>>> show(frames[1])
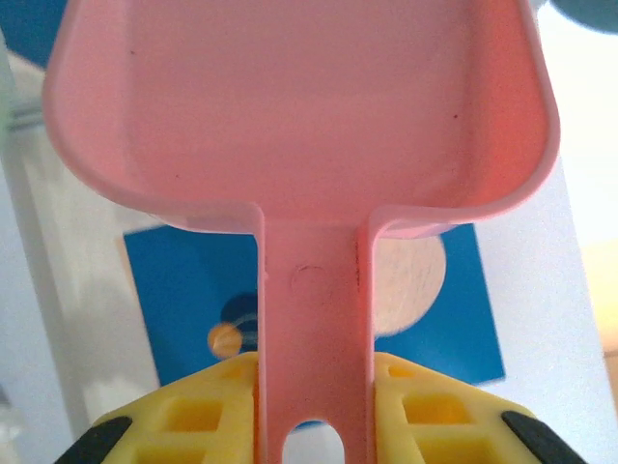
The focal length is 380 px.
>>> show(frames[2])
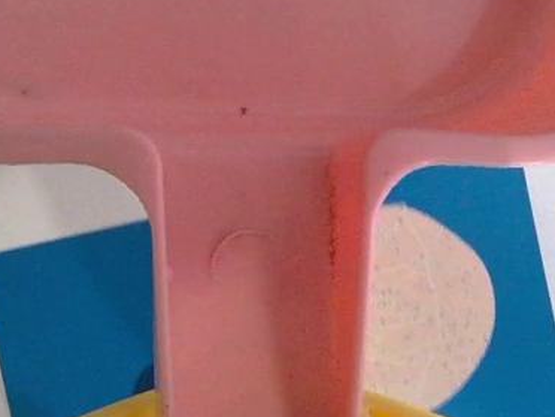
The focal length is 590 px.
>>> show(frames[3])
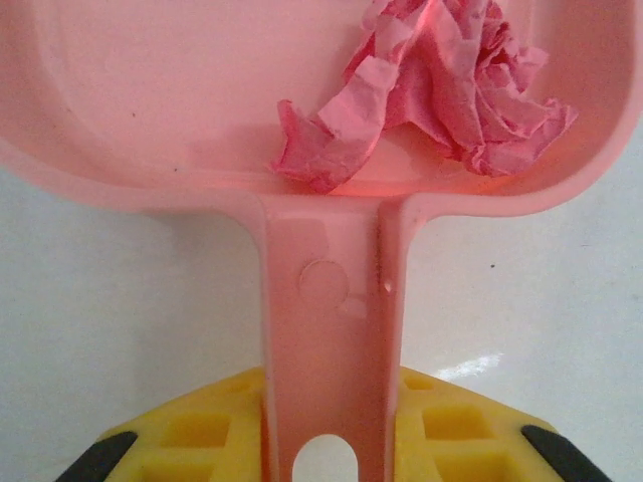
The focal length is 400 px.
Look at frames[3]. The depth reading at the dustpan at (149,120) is 102 millimeters.
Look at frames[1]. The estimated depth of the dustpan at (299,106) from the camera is 141 millimeters.
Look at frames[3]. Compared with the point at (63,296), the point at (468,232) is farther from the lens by 26 millimeters.
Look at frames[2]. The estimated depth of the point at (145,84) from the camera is 95 millimeters.
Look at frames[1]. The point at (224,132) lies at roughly 138 millimeters from the camera.
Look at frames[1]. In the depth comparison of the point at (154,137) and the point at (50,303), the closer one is the point at (154,137).
